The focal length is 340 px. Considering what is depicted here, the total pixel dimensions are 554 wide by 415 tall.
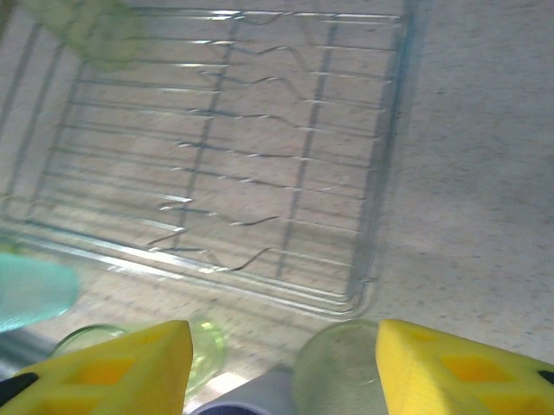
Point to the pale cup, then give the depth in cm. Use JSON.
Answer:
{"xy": [342, 373], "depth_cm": 19.9}

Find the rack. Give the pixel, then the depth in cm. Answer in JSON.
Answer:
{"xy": [374, 183], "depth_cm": 33.1}

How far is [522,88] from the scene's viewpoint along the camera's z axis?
1.043ft

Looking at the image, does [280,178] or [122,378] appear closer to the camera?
[122,378]

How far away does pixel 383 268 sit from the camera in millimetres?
313

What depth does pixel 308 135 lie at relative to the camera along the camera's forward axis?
35.5 cm

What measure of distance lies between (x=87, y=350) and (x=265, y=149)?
30.7 centimetres

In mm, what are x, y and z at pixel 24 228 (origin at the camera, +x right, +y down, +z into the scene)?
(-311, 22, 411)

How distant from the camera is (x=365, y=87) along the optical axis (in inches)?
13.85

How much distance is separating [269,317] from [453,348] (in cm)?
26.9

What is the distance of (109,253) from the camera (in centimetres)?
37.9

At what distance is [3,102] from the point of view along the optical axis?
46.2 cm

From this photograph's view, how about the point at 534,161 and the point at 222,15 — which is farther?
the point at 222,15

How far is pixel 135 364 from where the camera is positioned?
6.7 centimetres

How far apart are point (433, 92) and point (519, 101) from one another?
0.253 feet

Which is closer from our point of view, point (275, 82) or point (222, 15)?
point (275, 82)

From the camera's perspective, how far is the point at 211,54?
402 mm

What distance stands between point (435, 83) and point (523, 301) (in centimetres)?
21.7

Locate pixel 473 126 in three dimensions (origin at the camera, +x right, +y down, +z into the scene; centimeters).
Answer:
(18.6, -8.1, 32.1)
